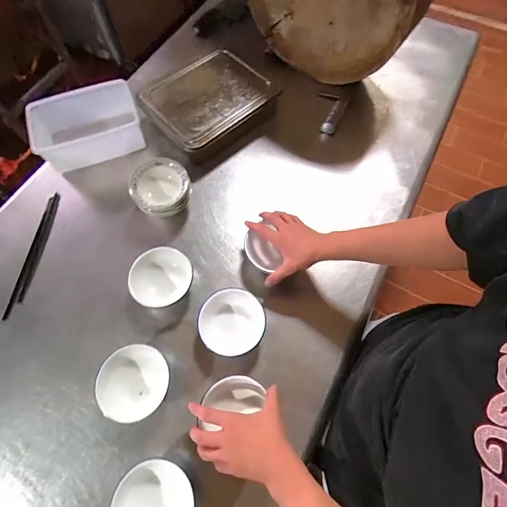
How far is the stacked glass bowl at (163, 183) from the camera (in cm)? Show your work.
Edges: (128, 186), (191, 186)
True size ≈ 12.8 cm
Size in pixels = 191 - 128 = 63 px
Focal length ≈ 320 px
Distance from the camera = focal length · true size / size in pixels = 320 · 12.8 / 63 = 65.0 cm
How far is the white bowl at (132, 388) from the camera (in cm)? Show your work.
Edges: (132, 344), (132, 423)
True size ≈ 12.9 cm
Size in pixels = 423 - 344 = 79 px
Distance from the camera = focal length · true size / size in pixels = 320 · 12.9 / 79 = 52.3 cm
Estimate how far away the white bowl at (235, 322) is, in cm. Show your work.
Edges: (197, 322), (266, 322)
True size ≈ 12.1 cm
Size in pixels = 266 - 197 = 69 px
Distance from the camera = focal length · true size / size in pixels = 320 · 12.1 / 69 = 56.1 cm
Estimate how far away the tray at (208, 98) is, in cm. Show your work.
Edges: (163, 133), (250, 66)
True size ≈ 25.4 cm
Size in pixels = √((250 - 163)² + (133 - 66)²) = 110 px
Distance from the camera = focal length · true size / size in pixels = 320 · 25.4 / 110 = 73.9 cm
